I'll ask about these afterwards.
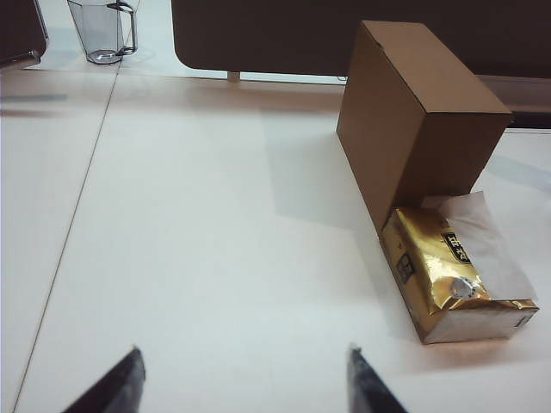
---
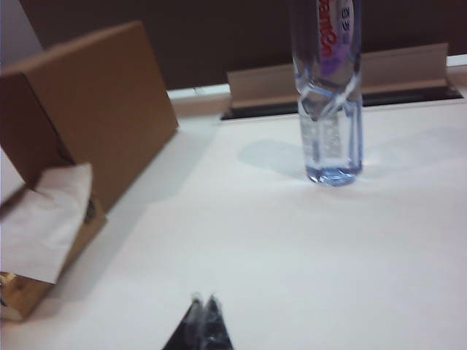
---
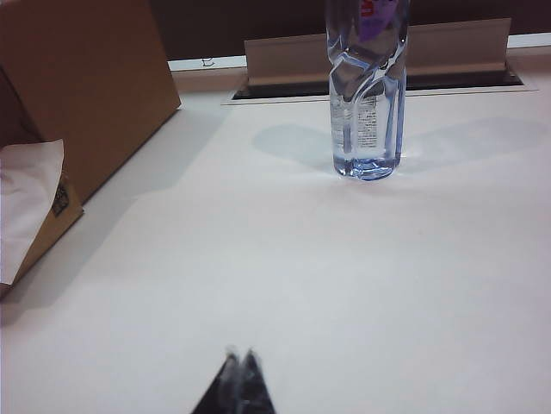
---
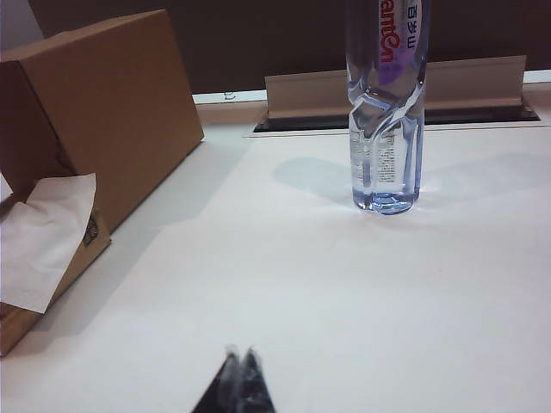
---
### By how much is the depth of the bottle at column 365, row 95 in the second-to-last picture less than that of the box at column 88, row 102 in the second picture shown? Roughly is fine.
65 mm.

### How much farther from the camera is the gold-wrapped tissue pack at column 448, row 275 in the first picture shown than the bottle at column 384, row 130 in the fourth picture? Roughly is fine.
50 mm.

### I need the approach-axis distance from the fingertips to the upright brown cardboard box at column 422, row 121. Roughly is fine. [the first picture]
303 mm.

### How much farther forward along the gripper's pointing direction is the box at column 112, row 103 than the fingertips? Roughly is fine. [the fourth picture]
317 mm.

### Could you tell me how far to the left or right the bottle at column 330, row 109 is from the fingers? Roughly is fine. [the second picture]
Right 93 mm.

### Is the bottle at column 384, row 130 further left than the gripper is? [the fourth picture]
No.

